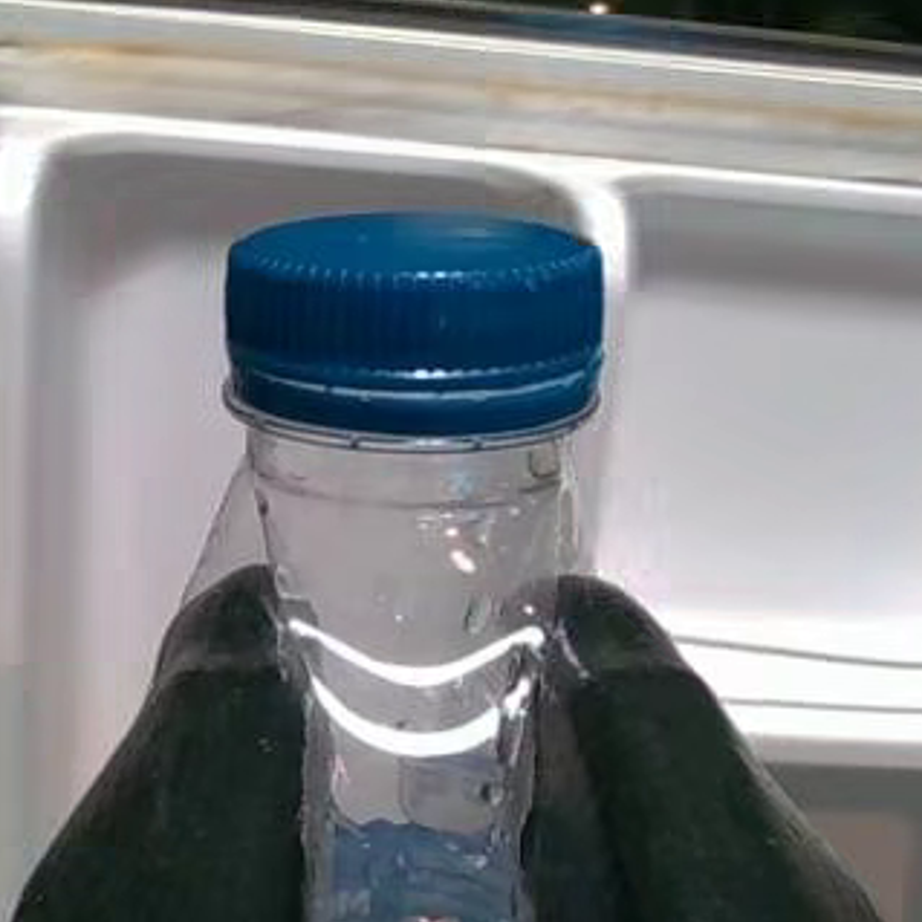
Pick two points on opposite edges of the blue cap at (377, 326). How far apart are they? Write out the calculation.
Real size: about 2.6 cm
Edges: (226, 326), (602, 326)
Size in the image = 602 - 226 = 376 px
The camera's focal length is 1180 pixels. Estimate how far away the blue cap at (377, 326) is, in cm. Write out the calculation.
Distance = focal length * real size / size in the image = 1180 * 2.6 / 376 = 8.2 cm
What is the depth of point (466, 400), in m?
0.08
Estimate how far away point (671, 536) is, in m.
0.34
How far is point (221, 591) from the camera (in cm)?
8.9
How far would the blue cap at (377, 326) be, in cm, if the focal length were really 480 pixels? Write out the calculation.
Distance = focal length * real size / size in the image = 480 * 2.6 / 376 = 3.3 cm
